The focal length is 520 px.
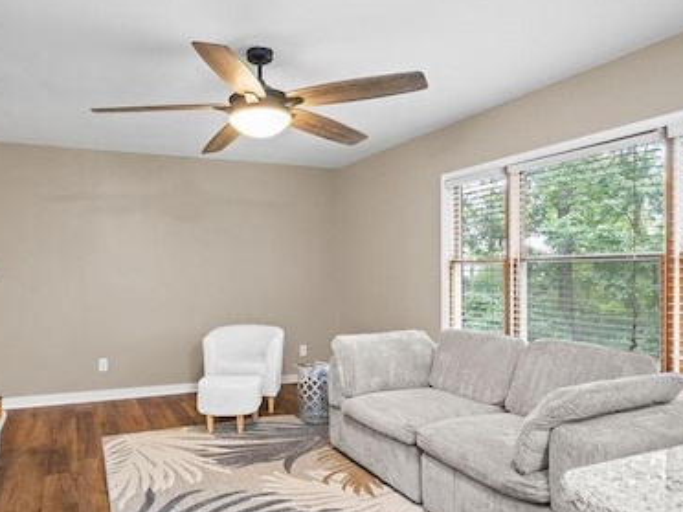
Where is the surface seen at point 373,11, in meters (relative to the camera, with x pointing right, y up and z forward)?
(0.13, 1.13, 2.49)

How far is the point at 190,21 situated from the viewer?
244 cm

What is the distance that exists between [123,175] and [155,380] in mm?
2056

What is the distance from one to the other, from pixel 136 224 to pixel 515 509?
4.03 meters

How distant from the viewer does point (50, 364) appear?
4.50 metres

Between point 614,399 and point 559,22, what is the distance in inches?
69.3

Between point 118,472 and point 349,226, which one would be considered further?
point 349,226

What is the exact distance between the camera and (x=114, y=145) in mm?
4637

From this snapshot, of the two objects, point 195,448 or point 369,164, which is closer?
point 195,448

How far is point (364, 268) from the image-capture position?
5.49 metres

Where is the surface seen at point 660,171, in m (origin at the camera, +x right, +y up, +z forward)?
(1.67, 0.45, 3.08)

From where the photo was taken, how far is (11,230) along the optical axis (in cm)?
436

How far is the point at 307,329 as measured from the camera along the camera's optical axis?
5873 millimetres

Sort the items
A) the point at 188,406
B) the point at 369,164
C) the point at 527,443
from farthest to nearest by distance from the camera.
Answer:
1. the point at 369,164
2. the point at 188,406
3. the point at 527,443

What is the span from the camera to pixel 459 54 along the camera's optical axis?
9.89 feet

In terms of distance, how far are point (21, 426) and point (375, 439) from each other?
285 centimetres

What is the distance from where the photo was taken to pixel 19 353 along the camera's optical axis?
172 inches

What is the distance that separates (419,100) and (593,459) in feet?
8.20

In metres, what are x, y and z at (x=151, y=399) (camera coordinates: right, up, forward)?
(-1.86, -1.39, 4.83)

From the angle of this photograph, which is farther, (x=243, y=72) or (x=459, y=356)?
(x=459, y=356)

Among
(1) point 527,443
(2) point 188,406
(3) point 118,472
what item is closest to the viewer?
(1) point 527,443

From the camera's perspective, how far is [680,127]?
9.67 ft

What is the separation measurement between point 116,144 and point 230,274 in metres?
1.73
